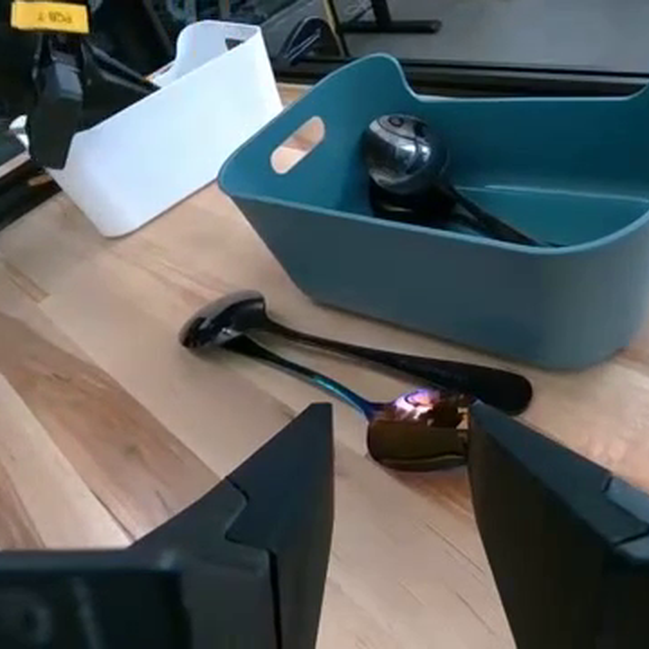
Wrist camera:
quick one: does the iridescent purple spoon located at [417, 429] move right or left to get to the black spoon located at [229, 325]?
Left.
Look at the black spoon located at [229, 325]: is the teal bin located at [487, 199] to its left or its right in the photo?
Right.
Which direction on screen, down or up, brings the black spoon located at [229, 325] to the teal bin located at [487, 199]?
Up.
The teal bin located at [487, 199] is fixed in place. Closer to the camera or farther from it: which way does the iridescent purple spoon located at [417, 429] have to go to reach it?
Farther.
